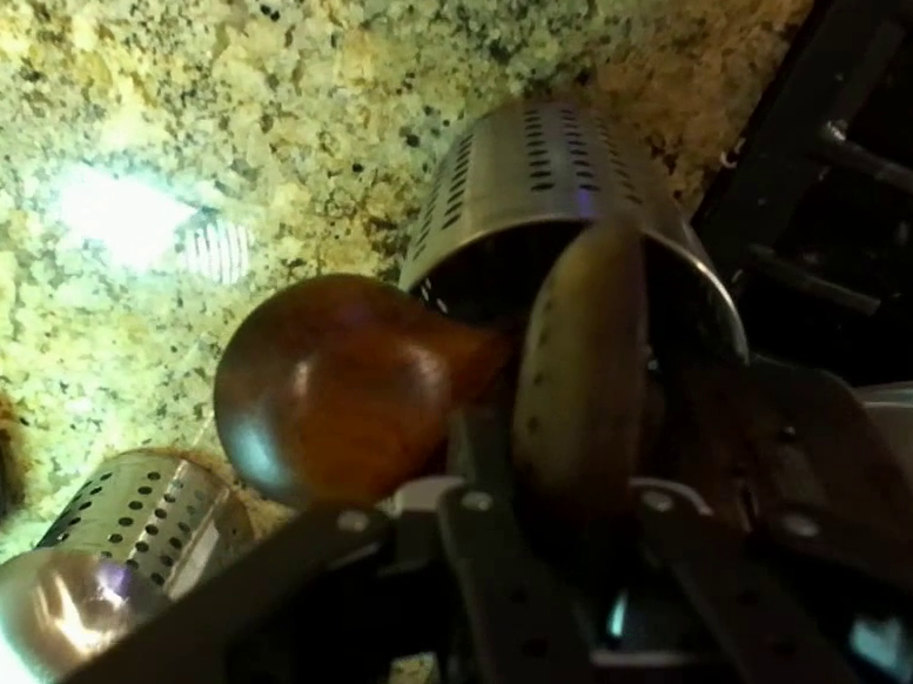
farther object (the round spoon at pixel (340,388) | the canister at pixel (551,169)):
The canister
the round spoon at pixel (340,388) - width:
2.7 inches
